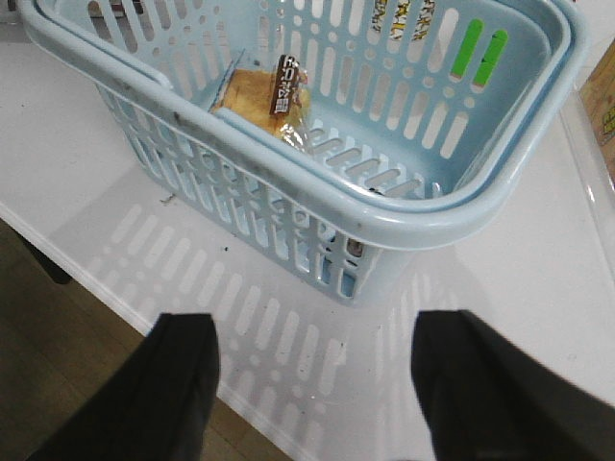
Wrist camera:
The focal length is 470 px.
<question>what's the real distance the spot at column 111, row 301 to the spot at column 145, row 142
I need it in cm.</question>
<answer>12.9 cm.</answer>
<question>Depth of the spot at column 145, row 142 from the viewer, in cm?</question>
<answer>36.6 cm.</answer>
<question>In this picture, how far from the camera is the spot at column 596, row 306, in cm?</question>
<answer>39.4 cm.</answer>
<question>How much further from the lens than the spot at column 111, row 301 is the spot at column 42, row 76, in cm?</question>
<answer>12.9 cm.</answer>
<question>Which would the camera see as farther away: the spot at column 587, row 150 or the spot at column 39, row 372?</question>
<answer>The spot at column 39, row 372.</answer>
